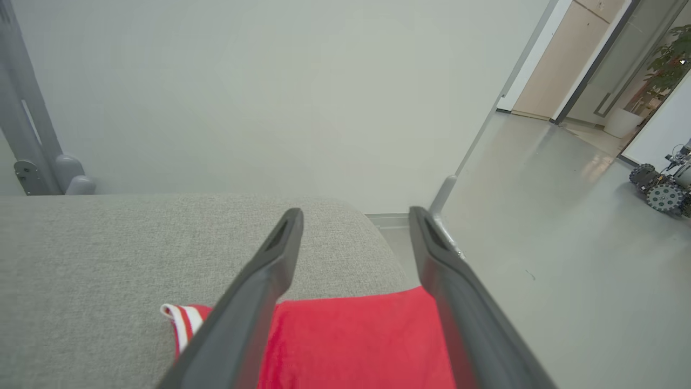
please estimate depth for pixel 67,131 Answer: 44.6 cm.
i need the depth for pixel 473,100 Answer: 55.9 cm.
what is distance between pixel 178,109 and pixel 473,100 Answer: 58.3 cm.
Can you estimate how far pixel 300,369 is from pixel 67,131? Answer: 58.0 cm.
